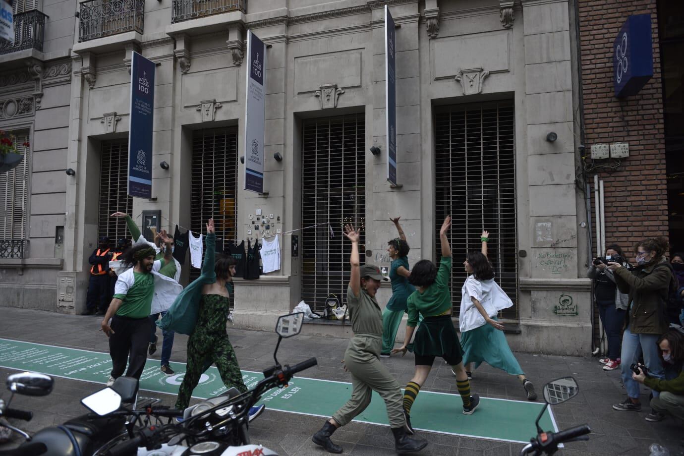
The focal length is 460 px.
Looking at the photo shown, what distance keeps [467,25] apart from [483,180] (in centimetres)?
331

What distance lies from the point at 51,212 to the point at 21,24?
6092 millimetres

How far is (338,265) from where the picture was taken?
11.0m

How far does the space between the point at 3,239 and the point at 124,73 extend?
6.71 metres

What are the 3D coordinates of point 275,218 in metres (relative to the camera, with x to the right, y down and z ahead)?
(-1.56, -0.23, 10.89)

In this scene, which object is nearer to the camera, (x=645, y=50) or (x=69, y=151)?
(x=645, y=50)

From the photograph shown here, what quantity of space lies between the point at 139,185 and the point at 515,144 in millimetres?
8913

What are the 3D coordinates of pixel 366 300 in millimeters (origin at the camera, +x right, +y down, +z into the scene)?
(240, 725, 4641)

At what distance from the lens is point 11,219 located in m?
14.6

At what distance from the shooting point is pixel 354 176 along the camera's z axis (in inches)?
436

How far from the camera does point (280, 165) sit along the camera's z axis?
11.0m

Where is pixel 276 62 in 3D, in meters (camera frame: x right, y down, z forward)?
(-1.59, -3.99, 11.22)

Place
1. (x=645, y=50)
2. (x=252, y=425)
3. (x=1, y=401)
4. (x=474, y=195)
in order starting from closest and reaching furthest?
(x=1, y=401)
(x=252, y=425)
(x=645, y=50)
(x=474, y=195)

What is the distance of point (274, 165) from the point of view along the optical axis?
36.1 ft

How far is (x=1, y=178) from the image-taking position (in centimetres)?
1490

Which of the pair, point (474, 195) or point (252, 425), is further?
point (474, 195)

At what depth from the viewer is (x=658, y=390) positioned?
4.84 meters

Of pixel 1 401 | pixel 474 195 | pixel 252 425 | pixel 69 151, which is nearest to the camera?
pixel 1 401

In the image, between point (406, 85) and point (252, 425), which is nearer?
point (252, 425)

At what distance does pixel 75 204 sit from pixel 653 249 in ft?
44.9

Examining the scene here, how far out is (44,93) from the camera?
555 inches

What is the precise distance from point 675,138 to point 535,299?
4226mm

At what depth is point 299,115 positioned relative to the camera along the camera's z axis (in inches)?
444
